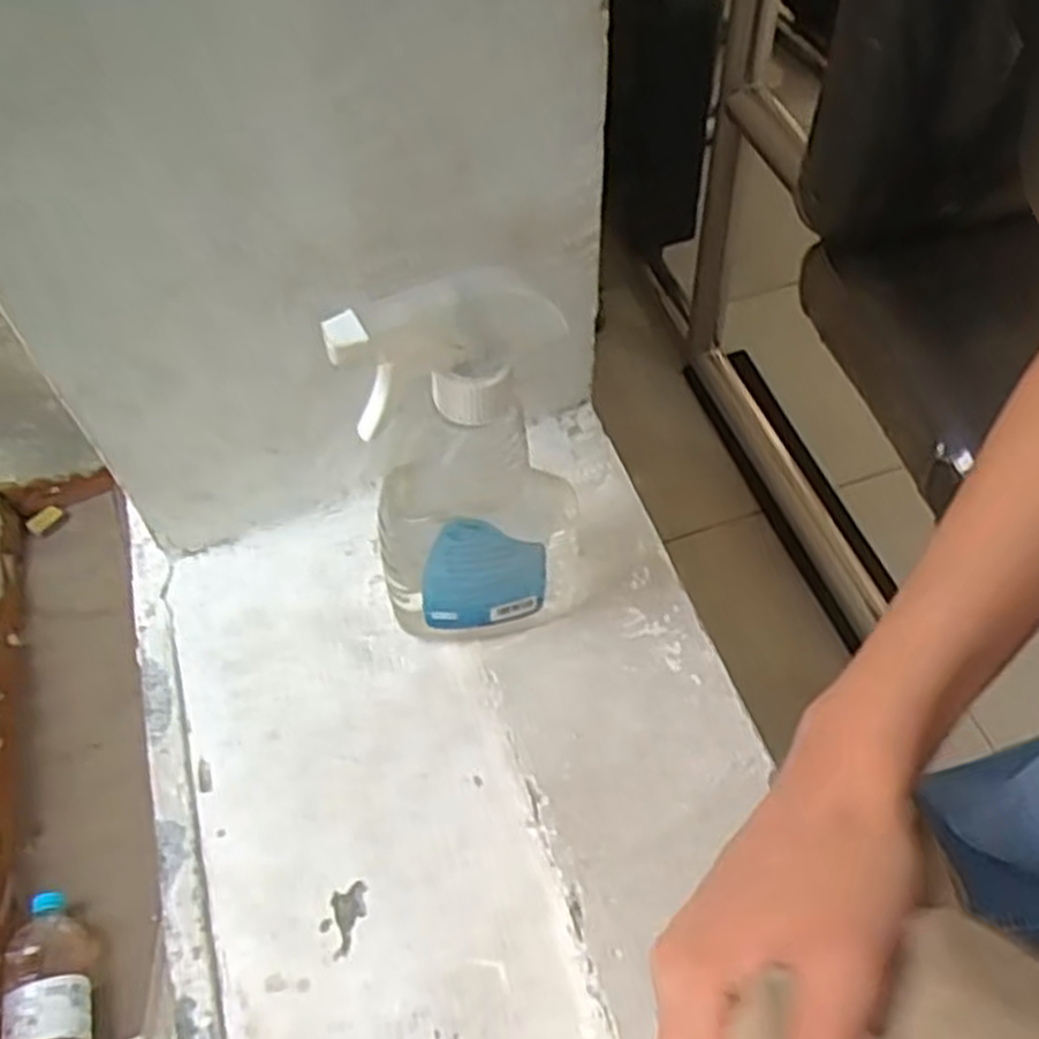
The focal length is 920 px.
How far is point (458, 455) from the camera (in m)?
0.386
